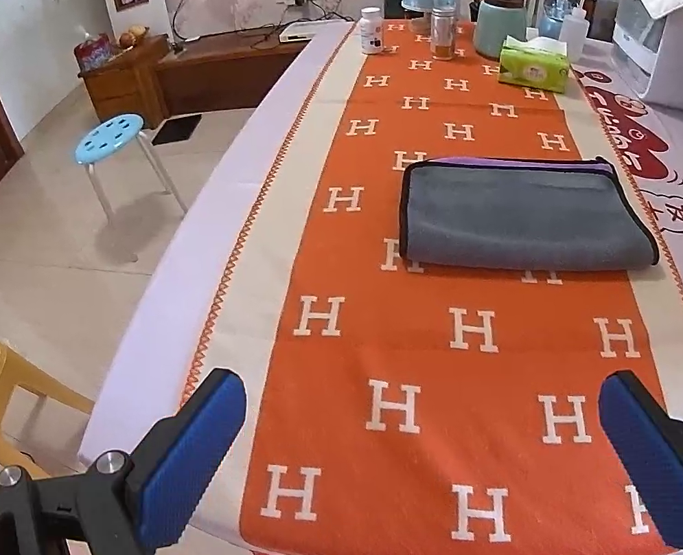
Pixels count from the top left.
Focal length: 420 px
pixel (117, 191) distance to camera (mm): 1980
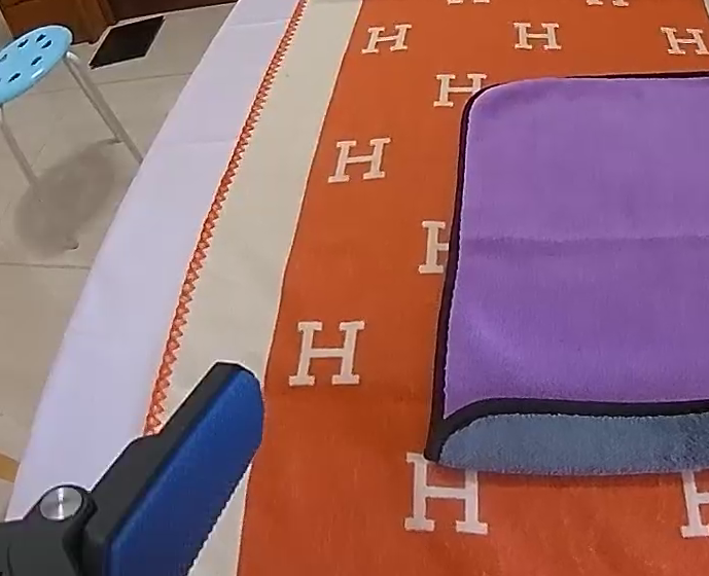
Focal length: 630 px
pixel (240, 223) distance to camera (mm): 492
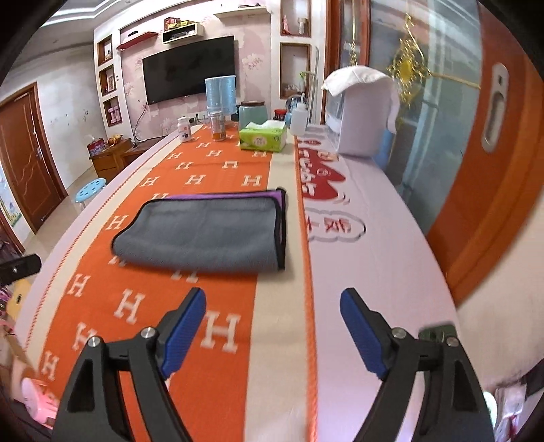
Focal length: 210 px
pixel (188, 241) distance to camera (mm): 318
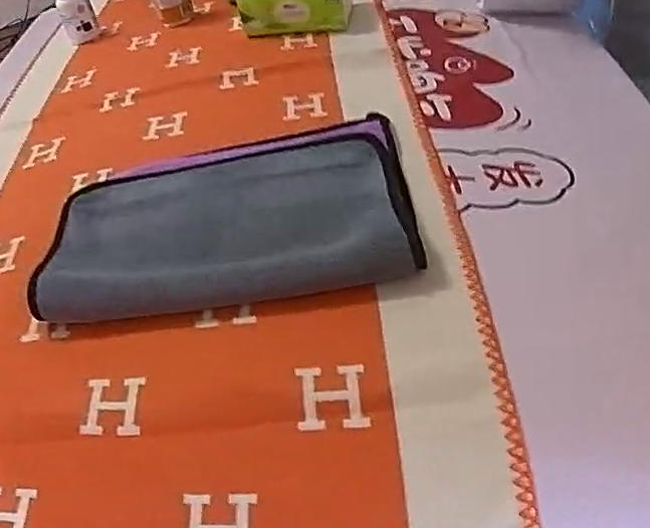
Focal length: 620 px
pixel (493, 39) distance to camera (mm): 704
